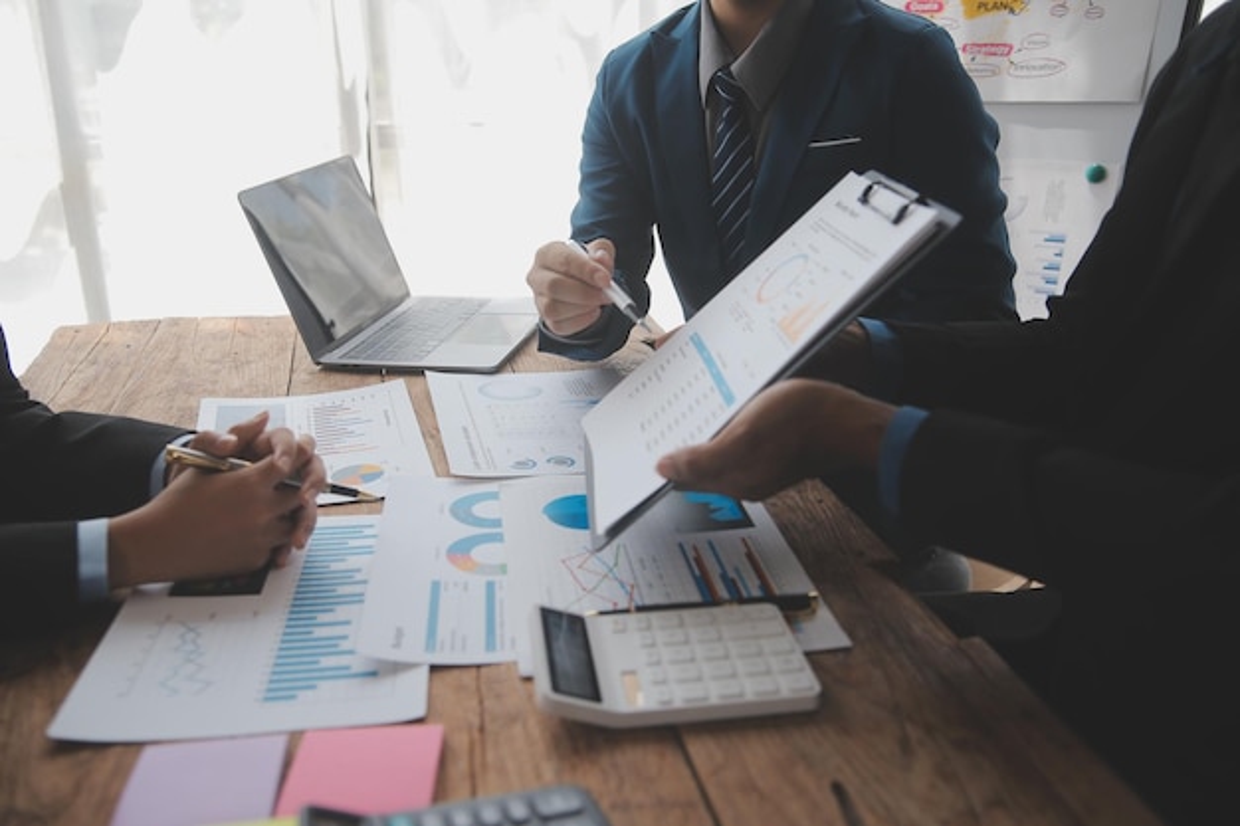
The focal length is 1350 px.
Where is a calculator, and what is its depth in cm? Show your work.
Position in the image: (670, 664)
Edge pixels: (533, 664), (813, 670)
Size in the image = √((813 - 533)² + (670 - 664)²) = 280 px
Real size ≈ 15.3 cm
Distance = focal length × real size / size in the image = 1350 × 15.3 / 280 = 73.8 cm
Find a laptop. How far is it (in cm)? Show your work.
Position in the image: (369, 282)
Edge pixels: (242, 191), (496, 369)
Size in the image = √((496 - 242)² + (369 - 191)²) = 310 px
Real size ≈ 30.7 cm
Distance = focal length × real size / size in the image = 1350 × 30.7 / 310 = 133.7 cm
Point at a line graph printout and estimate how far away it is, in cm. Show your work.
Position in the image: (246, 656)
Edge pixels: (60, 708), (424, 668)
Size in the image = √((424 - 60)² + (708 - 668)²) = 366 px
Real size ≈ 20.6 cm
Distance = focal length × real size / size in the image = 1350 × 20.6 / 366 = 76.0 cm
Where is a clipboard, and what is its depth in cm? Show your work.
Position in the image: (753, 337)
Edge pixels: (587, 492), (912, 191)
Size in the image = √((912 - 587)² + (492 - 191)²) = 443 px
Real size ≈ 28.4 cm
Distance = focal length × real size / size in the image = 1350 × 28.4 / 443 = 86.5 cm
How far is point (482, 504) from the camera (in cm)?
93.9
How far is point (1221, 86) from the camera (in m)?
0.912
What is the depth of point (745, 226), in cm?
129.6
